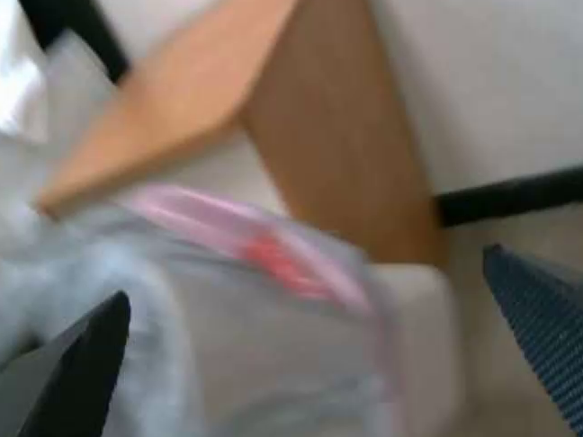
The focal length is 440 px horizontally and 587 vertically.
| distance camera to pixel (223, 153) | 41.0 centimetres. |
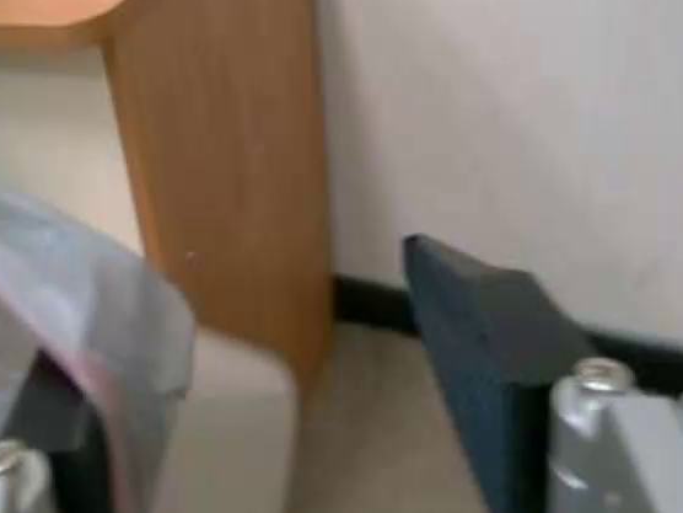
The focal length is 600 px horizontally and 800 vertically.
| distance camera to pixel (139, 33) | 35.2 centimetres. |
